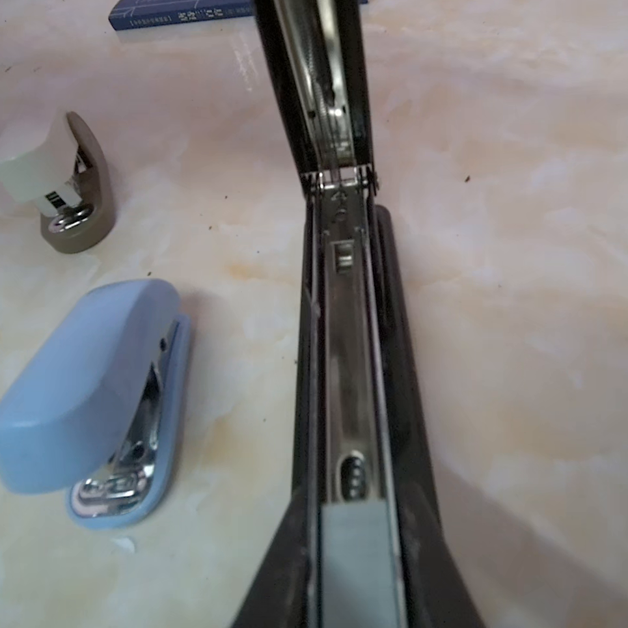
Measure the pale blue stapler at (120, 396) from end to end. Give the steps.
Real span ≈ 5.9 cm
Opposite edges: (48, 491), (183, 314)
Apparent span = √((183 − 48)² + (491 − 314)²) = 223 px
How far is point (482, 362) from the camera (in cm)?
12.6
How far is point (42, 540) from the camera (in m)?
0.116
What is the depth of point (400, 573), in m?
0.073
